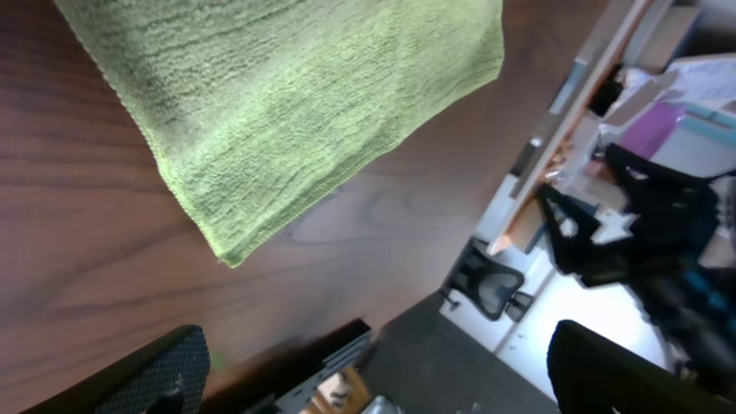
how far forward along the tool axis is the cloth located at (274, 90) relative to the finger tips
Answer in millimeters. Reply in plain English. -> To be level with the cloth located at (274, 90), the gripper must still advance 117 millimeters.
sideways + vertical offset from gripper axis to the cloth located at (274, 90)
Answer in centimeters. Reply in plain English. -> To line the gripper up with the cloth located at (274, 90) in its own frame, it should move 4.7 centimeters to the left and 4.4 centimeters up.
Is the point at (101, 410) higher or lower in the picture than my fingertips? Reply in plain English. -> In the picture, the point at (101, 410) appears lower than the fingertips.
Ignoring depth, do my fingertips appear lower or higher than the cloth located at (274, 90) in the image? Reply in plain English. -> In the image, the fingertips appear lower than the cloth located at (274, 90).
